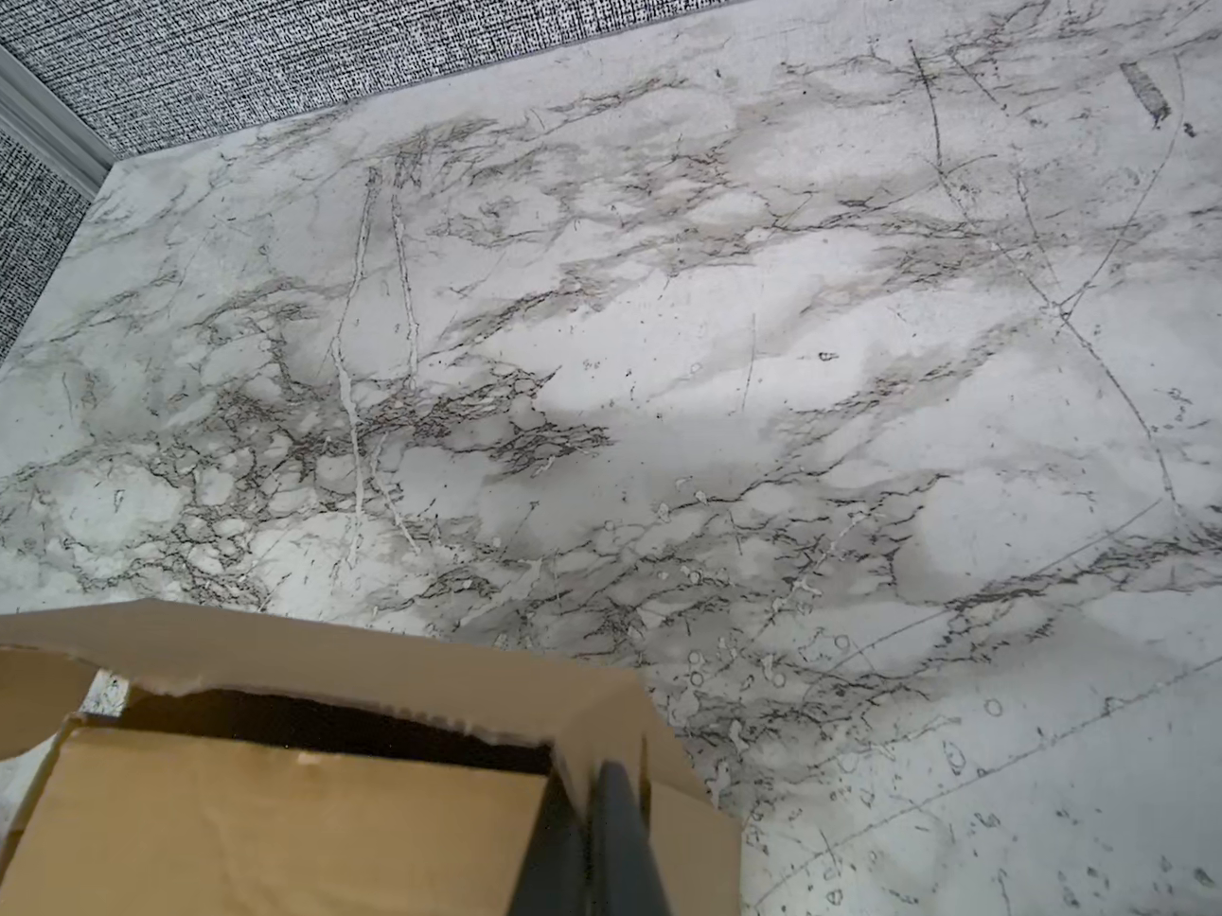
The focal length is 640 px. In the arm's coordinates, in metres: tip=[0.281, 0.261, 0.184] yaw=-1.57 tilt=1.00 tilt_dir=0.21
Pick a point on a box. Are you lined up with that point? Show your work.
Box: at (265, 850)
Going straight down, the gripper lands at: (735, 804)
Gap right in the picture ≈ -0.069 m
Gap up in the picture ≈ -0.007 m
Picture right, in the arm's axes = (cos(yaw), sin(yaw)) = (cos(-1.57), sin(-1.57)) = (0.001, -1.000)
Picture up, in the arm's axes = (-sin(yaw), cos(yaw)) = (1.000, 0.001)
Move = gap right × picture right + gap up × picture up = -0.069 × (0.001, -1.000) + (-0.007) × (1.000, 0.001) = (-0.007, 0.069) m
Target = tip + move = (0.281, 0.261) + (-0.007, 0.069) = (0.274, 0.330) m
Length of the move = √((-0.007)² + 0.069²) = 0.069 m
Lined up (within 0.02 m)? 0.069 ≥ 0.02, so no
